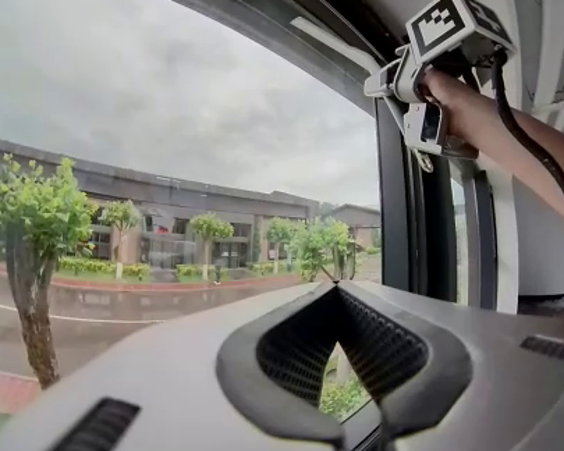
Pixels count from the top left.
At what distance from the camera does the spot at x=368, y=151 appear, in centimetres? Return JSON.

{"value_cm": 38.8}

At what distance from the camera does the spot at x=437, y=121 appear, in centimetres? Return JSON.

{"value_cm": 15.2}

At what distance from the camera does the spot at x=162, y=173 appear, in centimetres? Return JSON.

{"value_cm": 23.1}

